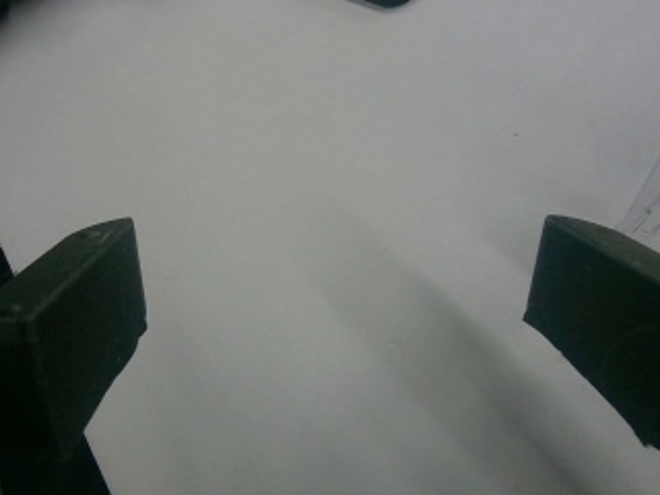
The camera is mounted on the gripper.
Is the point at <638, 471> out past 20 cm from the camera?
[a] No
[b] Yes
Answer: a
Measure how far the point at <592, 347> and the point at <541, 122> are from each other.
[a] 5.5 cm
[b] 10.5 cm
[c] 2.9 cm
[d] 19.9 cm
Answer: b
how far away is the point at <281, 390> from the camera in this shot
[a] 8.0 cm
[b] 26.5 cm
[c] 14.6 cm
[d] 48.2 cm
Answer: c
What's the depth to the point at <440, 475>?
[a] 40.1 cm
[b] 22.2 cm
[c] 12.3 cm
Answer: c
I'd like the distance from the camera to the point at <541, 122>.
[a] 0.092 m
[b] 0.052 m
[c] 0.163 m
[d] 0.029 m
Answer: c
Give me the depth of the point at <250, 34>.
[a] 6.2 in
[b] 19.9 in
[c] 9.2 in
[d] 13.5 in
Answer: c
